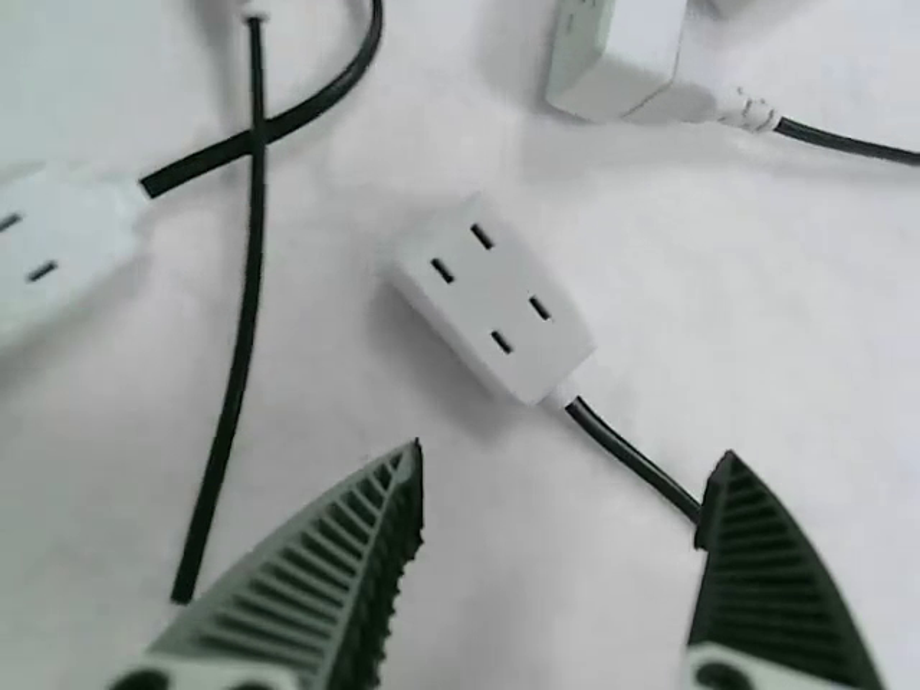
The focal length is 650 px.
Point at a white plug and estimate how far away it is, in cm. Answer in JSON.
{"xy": [465, 269], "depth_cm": 16.4}
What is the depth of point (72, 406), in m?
0.165
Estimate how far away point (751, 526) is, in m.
0.108
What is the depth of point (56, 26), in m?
0.163
